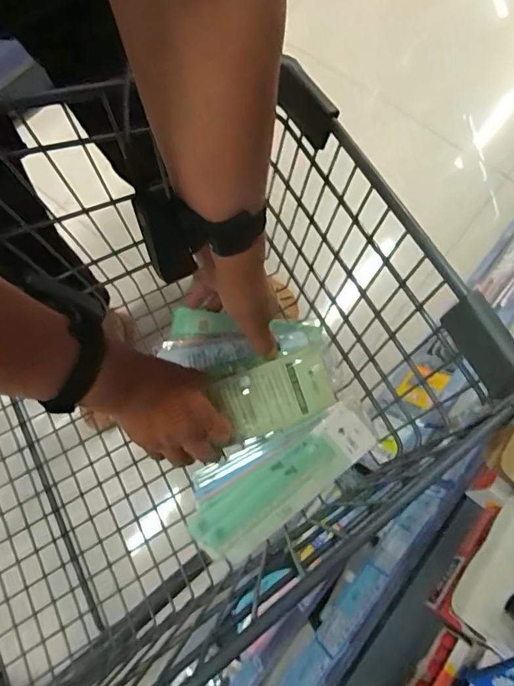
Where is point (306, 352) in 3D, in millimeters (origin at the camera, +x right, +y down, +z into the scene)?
(55, 11, 533)

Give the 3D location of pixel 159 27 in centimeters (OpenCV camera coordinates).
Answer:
(-5.3, -17.0, 25.8)

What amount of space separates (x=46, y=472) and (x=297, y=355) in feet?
1.070

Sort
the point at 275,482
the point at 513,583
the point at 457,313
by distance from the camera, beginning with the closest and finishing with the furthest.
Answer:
the point at 513,583 < the point at 457,313 < the point at 275,482

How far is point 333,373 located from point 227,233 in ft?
0.730

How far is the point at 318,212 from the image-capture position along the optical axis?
18.12 inches

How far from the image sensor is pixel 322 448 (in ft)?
1.648

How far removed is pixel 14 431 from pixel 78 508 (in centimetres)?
12.5

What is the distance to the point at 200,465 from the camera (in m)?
0.546

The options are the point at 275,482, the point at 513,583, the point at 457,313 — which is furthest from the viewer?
the point at 275,482

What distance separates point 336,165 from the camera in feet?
1.338

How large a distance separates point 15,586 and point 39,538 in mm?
53

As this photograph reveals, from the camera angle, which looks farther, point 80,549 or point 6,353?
point 80,549

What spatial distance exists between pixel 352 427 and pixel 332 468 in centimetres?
4.9

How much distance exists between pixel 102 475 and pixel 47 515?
2.97 inches

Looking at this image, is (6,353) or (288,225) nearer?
(6,353)

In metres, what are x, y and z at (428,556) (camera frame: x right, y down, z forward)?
(0.132, 0.164, 0.367)

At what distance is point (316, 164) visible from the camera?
0.437 meters

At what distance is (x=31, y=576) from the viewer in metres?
0.527

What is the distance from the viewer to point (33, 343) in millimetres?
315

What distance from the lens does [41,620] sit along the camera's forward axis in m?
0.512

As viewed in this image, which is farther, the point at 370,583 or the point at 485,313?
the point at 370,583

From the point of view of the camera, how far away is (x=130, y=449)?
55.7cm
